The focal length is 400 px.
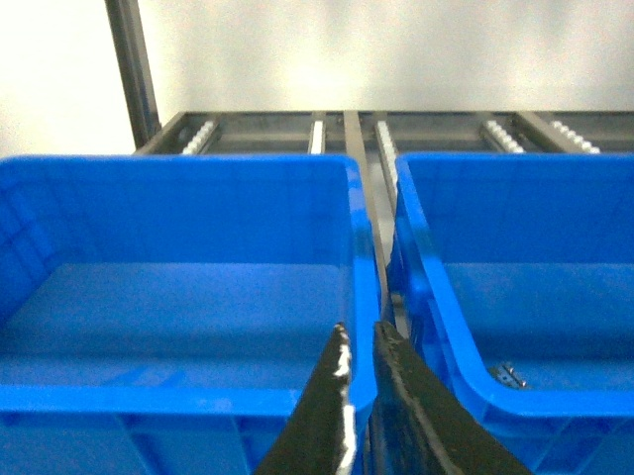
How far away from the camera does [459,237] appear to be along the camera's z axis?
51.1 centimetres

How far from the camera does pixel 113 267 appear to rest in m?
0.53

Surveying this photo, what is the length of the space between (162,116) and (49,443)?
0.96m

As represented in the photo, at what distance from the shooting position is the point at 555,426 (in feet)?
0.69

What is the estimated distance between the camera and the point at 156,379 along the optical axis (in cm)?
40.6

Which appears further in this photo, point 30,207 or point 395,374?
point 30,207

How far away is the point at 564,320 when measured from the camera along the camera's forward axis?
0.47 m

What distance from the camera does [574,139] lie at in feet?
3.13

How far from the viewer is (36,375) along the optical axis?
1.343 feet

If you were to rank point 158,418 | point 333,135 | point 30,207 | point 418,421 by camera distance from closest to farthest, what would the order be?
1. point 418,421
2. point 158,418
3. point 30,207
4. point 333,135

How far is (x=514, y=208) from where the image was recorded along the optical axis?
48.5 cm

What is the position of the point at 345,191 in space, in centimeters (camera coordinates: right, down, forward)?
(2.2, -6.7, 45.7)

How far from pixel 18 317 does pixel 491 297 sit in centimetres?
56.9

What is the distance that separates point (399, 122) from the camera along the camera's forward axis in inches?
41.10

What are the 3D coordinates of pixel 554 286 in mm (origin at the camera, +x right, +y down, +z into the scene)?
(291, 47, 508)

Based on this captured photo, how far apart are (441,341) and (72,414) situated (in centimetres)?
21.2

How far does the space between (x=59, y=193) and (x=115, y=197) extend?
0.216 ft

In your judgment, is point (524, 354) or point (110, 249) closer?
point (524, 354)

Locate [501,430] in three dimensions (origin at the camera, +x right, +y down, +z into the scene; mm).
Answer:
(95, 98, 215)

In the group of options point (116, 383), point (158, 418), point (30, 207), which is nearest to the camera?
point (158, 418)

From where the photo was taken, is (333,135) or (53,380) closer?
(53,380)

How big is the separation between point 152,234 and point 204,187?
105 mm

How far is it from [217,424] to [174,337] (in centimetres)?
26.3
